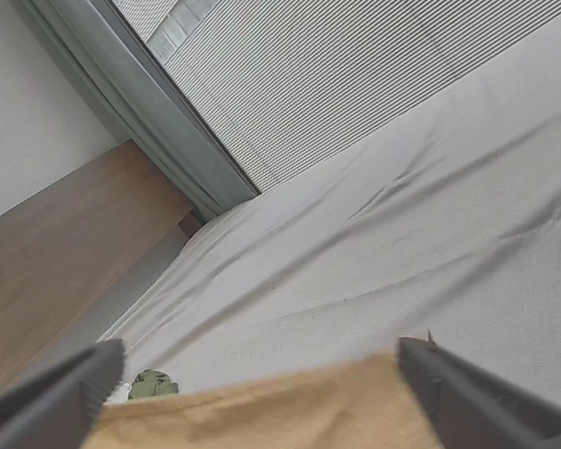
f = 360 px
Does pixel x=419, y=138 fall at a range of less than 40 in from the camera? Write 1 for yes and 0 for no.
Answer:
1
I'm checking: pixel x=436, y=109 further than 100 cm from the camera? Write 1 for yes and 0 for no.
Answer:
0
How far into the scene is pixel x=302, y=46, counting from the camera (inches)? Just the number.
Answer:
40.6
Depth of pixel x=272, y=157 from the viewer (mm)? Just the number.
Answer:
1291
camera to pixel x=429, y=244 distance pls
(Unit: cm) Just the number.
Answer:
37.8
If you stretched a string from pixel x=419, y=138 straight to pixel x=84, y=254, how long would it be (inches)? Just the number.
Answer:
40.1
